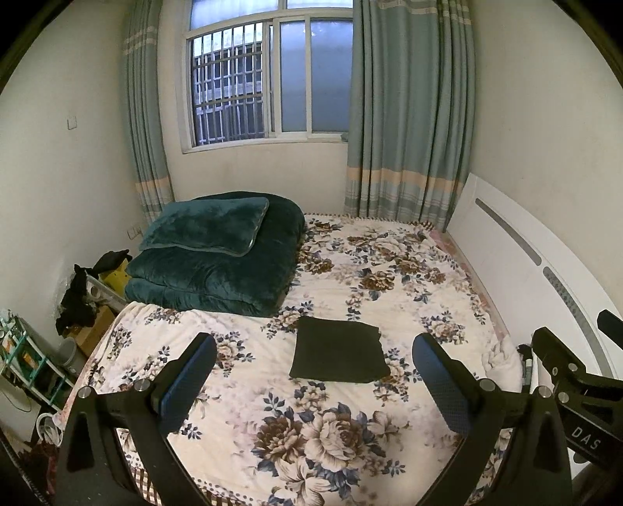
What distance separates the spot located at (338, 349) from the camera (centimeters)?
80 centimetres

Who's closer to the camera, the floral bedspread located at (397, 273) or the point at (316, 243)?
The floral bedspread located at (397, 273)

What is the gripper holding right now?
Nothing

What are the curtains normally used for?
They are used to cover the window to block light and give privacy.

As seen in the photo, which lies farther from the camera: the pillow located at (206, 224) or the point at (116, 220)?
The point at (116, 220)

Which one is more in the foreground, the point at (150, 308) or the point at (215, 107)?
The point at (150, 308)

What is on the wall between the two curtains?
A window

